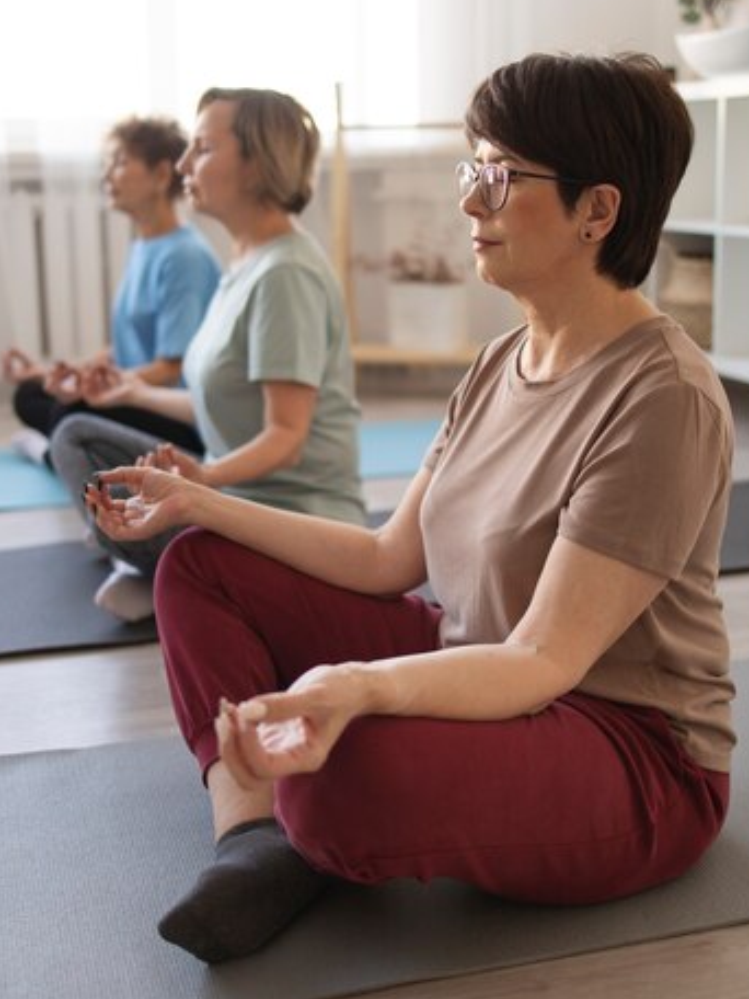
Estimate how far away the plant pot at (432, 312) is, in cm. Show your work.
Opposite edges: (386, 317), (467, 317)
Real size: about 27.3 cm
Size in the image = 467 - 386 = 81 px
Focal length: about 1470 px
Depth = focal length * real size / size in the image = 1470 * 27.3 / 81 = 495.4 cm
